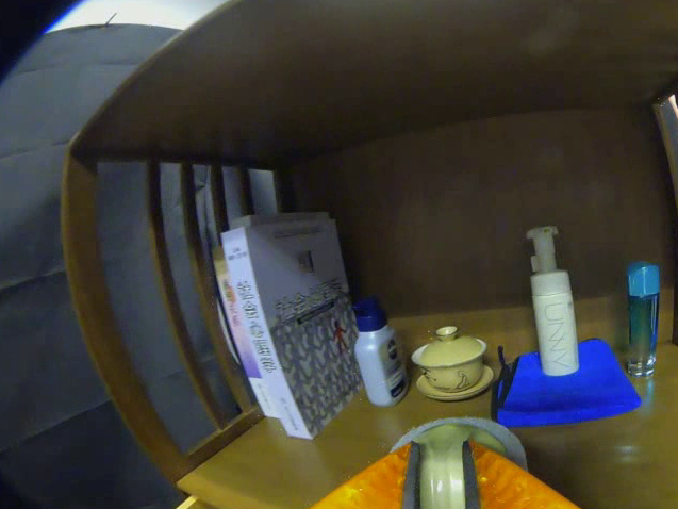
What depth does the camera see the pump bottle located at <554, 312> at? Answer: About 0.294 metres.
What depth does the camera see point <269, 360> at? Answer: About 0.314 metres.
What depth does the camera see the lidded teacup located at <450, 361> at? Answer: About 0.314 metres.
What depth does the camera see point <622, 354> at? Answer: About 0.302 metres.
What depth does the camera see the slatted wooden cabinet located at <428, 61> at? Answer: About 0.238 metres.
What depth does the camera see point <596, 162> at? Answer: About 0.324 metres.
